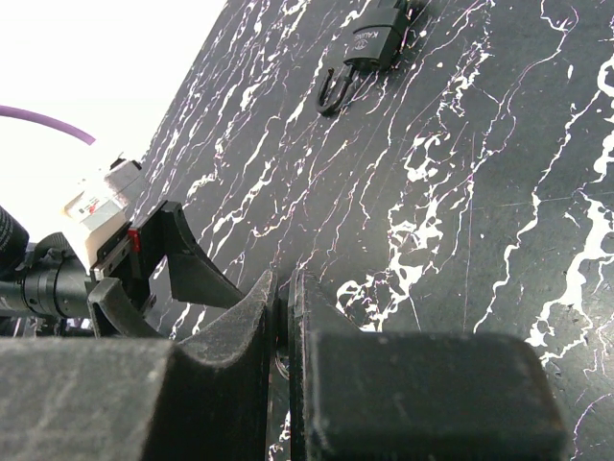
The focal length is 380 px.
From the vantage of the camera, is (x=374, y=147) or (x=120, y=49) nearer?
(x=374, y=147)

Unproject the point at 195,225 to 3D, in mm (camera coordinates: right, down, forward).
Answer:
(-147, -12, 495)

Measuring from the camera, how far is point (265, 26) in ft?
1.85

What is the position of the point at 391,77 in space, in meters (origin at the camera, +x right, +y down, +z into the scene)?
(0.079, -0.147, 0.354)

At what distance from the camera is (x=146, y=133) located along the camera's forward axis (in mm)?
724

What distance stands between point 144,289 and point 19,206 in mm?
477

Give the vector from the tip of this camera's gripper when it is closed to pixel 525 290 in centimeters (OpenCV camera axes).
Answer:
(13.7, 1.7, 7.2)

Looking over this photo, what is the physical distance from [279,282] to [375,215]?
4.42 inches

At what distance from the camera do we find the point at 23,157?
62.5 cm

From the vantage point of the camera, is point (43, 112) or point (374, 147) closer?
point (374, 147)

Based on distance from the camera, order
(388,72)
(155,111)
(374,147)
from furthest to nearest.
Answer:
(155,111) > (388,72) > (374,147)

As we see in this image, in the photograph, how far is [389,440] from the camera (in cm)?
2.9

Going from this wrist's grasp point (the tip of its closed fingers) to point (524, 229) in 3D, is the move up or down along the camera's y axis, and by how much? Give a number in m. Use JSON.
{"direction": "up", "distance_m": 0.020}

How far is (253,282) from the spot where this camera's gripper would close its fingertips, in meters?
0.24

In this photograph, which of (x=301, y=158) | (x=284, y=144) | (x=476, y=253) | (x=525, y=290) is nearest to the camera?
(x=525, y=290)

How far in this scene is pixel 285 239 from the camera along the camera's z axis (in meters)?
0.37

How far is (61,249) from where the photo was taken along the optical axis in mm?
293

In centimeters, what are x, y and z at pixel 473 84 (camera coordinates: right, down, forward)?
(13.0, -11.8, 29.4)

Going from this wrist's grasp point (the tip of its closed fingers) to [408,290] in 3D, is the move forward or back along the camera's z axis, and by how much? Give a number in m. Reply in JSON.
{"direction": "forward", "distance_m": 0.121}

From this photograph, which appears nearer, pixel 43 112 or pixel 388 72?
pixel 388 72

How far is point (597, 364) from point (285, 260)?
244 millimetres

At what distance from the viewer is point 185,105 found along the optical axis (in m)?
0.66

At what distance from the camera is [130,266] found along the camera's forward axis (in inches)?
12.17

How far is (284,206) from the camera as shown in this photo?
390 millimetres

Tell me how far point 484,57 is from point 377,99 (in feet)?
0.32

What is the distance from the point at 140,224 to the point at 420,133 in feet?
0.79

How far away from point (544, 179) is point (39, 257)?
362mm
